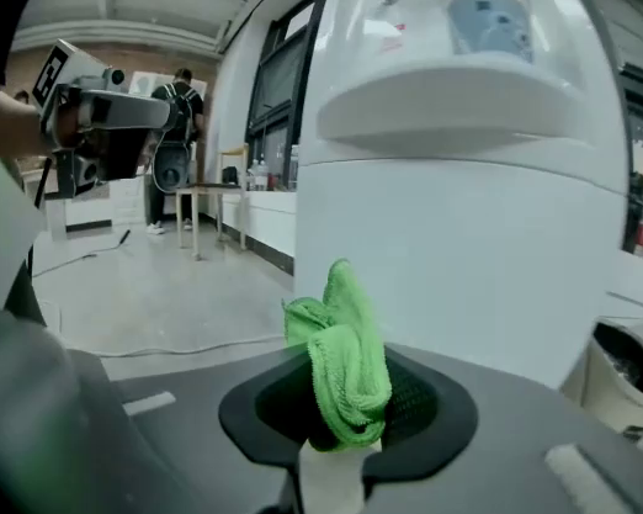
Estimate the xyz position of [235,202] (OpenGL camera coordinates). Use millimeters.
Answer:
(-668, 412, -1373)

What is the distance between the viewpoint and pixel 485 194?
85mm

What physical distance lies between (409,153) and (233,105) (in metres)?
2.30

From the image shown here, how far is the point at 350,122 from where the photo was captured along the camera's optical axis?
13.6cm

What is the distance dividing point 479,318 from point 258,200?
1150 millimetres

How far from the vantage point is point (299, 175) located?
213 mm

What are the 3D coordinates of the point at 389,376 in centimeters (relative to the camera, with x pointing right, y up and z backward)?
(3.2, -6.0, -7.9)

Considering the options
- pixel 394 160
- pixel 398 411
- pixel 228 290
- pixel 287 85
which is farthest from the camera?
pixel 287 85

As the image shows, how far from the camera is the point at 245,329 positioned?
0.51 metres

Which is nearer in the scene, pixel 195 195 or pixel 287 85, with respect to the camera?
pixel 195 195

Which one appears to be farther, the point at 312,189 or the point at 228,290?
the point at 228,290

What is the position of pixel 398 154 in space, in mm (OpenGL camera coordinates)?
(57, 79, -122)

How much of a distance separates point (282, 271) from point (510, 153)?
93.5 centimetres

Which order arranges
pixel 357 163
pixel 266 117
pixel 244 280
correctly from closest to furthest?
pixel 357 163 < pixel 244 280 < pixel 266 117

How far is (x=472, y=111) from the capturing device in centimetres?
7.0

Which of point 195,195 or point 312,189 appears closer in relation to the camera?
point 312,189

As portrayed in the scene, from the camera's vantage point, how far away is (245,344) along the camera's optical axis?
0.45 meters

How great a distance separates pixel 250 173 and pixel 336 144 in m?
1.27

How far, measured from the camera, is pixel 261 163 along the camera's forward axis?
3.829 ft

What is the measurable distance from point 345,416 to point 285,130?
1.75 metres

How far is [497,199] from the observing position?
0.08m

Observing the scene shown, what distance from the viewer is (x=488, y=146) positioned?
76mm

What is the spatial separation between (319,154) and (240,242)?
1.33 metres
